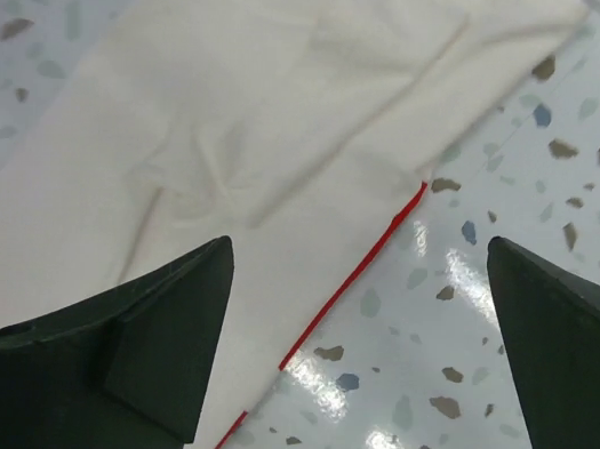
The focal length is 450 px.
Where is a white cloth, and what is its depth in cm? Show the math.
Position in the image: (269, 103)
Edge pixels: (124, 15), (381, 233)
Span in pixels = sqrt((381 - 124)^2 + (233 - 15)^2) = 337 px
True span: about 24.3 cm
Depth = focal length * true span / span in pixels = 450 * 24.3 / 337 = 32.4 cm
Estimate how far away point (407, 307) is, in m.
0.294
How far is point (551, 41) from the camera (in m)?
0.300
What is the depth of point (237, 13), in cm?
31.6
